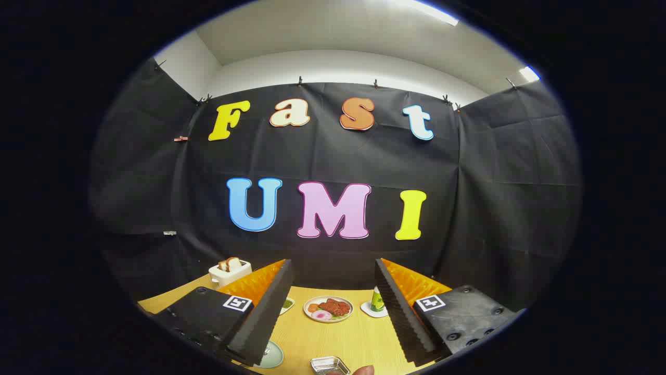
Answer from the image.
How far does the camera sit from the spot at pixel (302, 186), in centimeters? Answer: 78.2 centimeters.
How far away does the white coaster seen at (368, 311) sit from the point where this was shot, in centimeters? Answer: Roughly 51.8 centimeters from the viewpoint.
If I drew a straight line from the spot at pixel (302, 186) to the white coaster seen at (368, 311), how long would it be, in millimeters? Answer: Estimated: 696 millimeters.
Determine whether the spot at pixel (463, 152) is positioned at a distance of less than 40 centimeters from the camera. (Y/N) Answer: N
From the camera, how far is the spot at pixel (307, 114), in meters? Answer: That's 0.788 meters.
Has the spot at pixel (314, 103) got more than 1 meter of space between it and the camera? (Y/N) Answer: N
